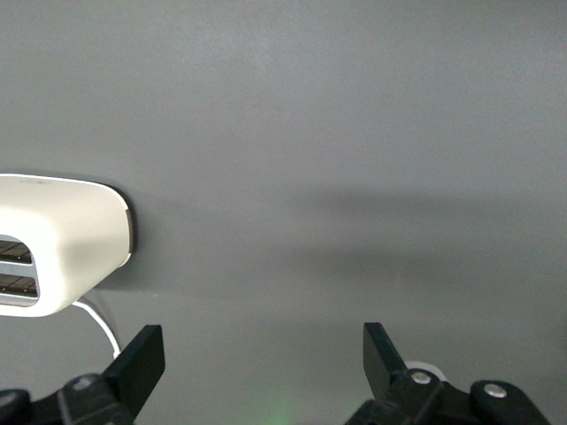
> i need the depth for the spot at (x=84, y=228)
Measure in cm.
Roughly 40.7 cm
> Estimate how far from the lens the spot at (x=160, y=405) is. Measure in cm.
Roughly 62.7 cm
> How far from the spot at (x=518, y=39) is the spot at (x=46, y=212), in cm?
Roughly 58.2 cm
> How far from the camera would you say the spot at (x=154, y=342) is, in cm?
Roughly 14.3 cm
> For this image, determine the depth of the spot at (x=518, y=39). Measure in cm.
Roughly 40.4 cm
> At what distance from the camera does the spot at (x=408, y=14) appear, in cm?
Roughly 40.5 cm
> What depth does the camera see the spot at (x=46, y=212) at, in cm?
Roughly 38.1 cm
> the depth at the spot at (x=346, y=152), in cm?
Roughly 46.0 cm
